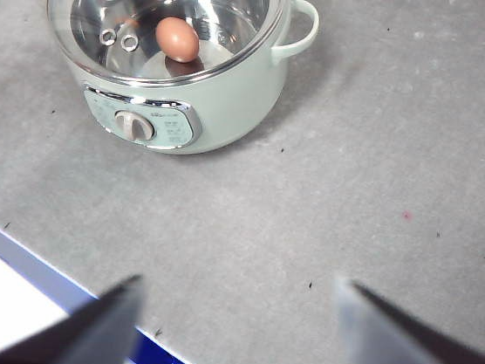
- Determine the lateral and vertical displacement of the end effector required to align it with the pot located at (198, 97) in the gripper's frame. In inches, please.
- Shift 1.8 in left and 1.4 in up.
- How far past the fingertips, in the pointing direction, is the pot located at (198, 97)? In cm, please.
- About 26.5 cm, forward only.
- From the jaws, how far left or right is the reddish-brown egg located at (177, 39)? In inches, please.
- About 2.9 in left.
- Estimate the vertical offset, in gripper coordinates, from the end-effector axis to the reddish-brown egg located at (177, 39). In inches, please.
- It's 3.5 in up.
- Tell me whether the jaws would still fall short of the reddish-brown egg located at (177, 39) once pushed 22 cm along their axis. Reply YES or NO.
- YES
